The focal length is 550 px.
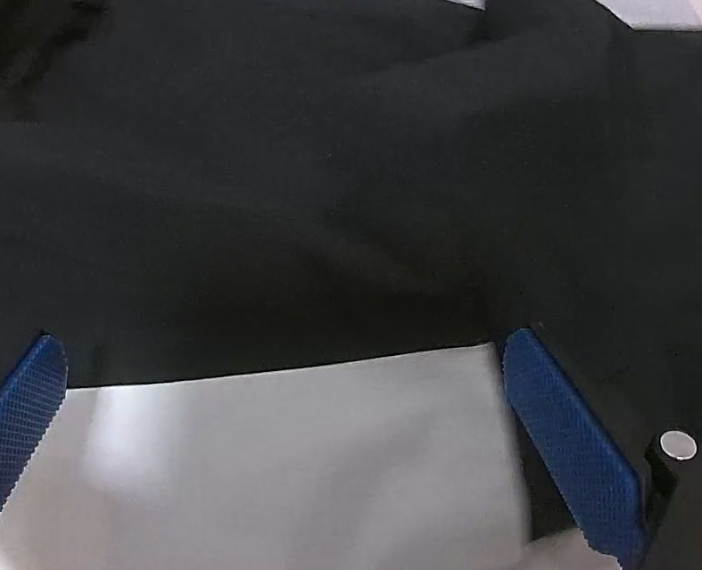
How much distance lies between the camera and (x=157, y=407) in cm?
14.8

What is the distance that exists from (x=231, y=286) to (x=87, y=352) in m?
0.048

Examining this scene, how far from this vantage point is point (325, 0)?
196mm

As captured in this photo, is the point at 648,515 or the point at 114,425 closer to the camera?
the point at 648,515

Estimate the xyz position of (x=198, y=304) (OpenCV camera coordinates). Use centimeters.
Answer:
(-4.3, 0.6, 15.0)

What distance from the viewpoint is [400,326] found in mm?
162

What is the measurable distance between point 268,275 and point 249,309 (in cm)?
1.1

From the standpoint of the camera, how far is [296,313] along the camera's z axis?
0.509 ft

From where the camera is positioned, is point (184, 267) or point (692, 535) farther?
point (184, 267)

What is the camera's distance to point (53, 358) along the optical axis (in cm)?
10.1

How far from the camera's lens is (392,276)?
6.33 inches

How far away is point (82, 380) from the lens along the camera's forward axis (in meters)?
0.146

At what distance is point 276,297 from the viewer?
15.4 centimetres

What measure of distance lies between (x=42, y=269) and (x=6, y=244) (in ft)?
0.049

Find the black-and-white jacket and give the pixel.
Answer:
(289, 181)

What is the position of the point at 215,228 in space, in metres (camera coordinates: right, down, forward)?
(-0.039, -0.016, 0.151)

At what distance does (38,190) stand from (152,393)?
0.231 ft
